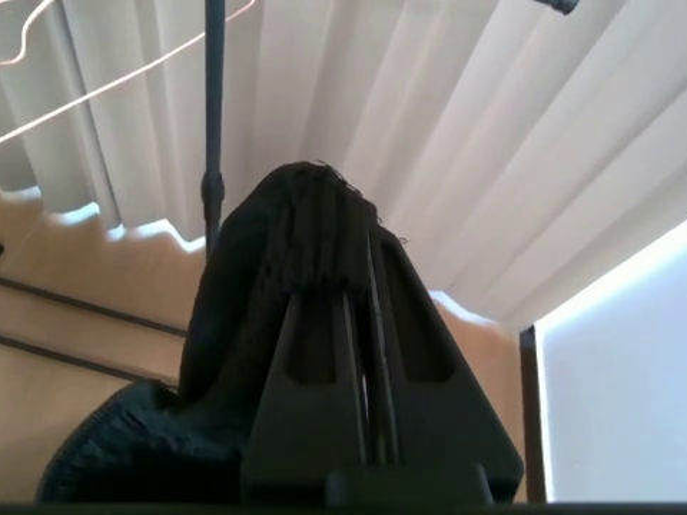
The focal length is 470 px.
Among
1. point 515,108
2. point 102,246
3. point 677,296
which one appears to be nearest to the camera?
point 515,108

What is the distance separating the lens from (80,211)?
1.478m

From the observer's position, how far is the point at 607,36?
2.555 ft

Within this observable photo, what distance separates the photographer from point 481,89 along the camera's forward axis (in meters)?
0.902

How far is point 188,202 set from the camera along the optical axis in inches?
52.77

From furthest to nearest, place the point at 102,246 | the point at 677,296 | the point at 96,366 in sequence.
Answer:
the point at 102,246, the point at 96,366, the point at 677,296

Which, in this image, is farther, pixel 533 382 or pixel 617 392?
pixel 533 382

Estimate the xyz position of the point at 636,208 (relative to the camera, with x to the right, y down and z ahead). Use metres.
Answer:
(0.664, -0.112, 1.094)

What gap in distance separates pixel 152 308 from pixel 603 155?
1.237 metres

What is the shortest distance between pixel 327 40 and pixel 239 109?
0.265 metres

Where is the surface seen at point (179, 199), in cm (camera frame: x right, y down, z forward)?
(-47.4, -16.7, 132.1)

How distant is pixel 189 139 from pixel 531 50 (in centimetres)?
78.8

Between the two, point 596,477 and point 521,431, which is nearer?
point 596,477

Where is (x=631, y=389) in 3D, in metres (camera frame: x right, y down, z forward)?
(0.678, 0.313, 1.132)

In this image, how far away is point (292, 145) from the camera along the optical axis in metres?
1.143

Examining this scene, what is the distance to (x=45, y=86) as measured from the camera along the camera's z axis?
3.561 ft

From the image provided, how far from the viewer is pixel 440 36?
83.7cm

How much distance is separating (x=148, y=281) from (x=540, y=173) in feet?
3.740

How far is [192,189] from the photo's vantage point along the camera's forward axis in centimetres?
129.9

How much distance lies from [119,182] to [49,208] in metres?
0.328

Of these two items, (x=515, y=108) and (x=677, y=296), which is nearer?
(x=515, y=108)

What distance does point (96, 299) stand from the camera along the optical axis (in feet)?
4.444

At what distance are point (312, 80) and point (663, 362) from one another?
991mm
